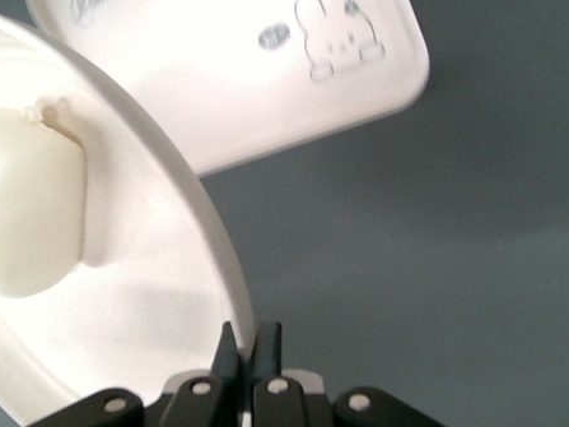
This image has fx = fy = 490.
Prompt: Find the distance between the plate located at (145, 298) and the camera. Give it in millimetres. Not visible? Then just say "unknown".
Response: I'd estimate 181 millimeters.

